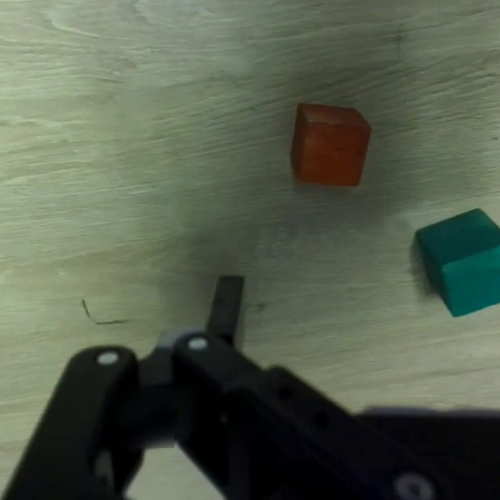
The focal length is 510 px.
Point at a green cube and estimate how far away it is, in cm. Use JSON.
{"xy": [467, 248], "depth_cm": 34.6}
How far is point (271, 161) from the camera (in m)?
0.337
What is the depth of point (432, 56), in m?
0.315
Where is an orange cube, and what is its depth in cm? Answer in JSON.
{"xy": [330, 137], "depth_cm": 29.3}
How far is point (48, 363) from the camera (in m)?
0.402
